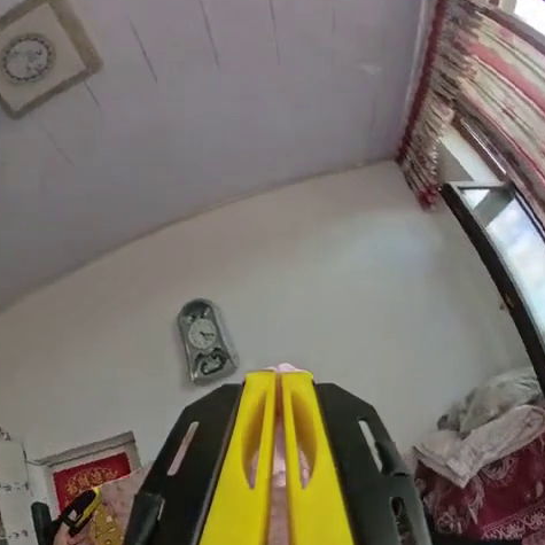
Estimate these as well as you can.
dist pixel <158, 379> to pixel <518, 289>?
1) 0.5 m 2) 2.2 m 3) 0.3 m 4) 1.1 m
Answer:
2
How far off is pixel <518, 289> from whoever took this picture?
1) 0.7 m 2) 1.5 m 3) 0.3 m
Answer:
2
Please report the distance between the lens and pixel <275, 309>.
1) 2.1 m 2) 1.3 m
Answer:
1
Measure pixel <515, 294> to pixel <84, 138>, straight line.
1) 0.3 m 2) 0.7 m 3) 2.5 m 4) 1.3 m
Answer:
3
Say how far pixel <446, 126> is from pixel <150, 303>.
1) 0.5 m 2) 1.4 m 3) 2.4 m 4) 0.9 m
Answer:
3
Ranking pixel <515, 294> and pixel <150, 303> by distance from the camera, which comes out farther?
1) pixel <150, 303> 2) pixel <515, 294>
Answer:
1
